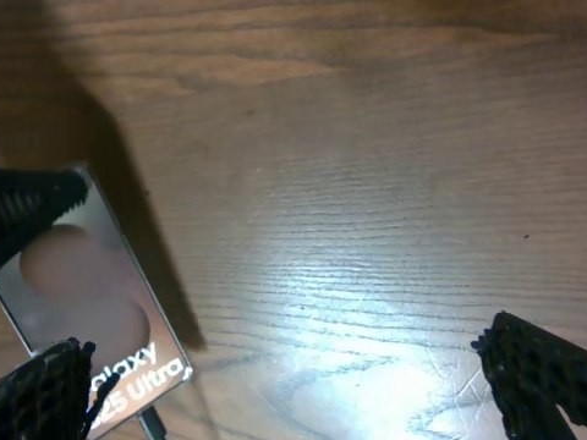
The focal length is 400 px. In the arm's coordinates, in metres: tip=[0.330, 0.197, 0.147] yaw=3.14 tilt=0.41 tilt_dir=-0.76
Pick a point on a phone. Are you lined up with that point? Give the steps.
Phone: pixel (71, 289)
Going straight down, the gripper lands at: (350, 238)
Error right in the image ≈ -0.164 m
Error up in the image ≈ -0.032 m
Image right, in the arm's axes = (cos(yaw), sin(yaw)) = (cos(3.14), sin(3.14)) = (-1.000, 0.002)
Image up, in the arm's axes = (-sin(yaw), cos(yaw)) = (-0.002, -1.000)
Move = error right * image right + error up * image up = -0.164 * (-1.000, 0.002) + (-0.032) * (-0.002, -1.000) = (0.164, 0.032) m
Target = tip + move = (0.330, 0.197) + (0.164, 0.032) = (0.494, 0.229) m
Distance to move = sqrt(0.164^2 + 0.032^2) = 0.167 m
Lined up (within 0.02 m)? 0.167 >= 0.02, so no
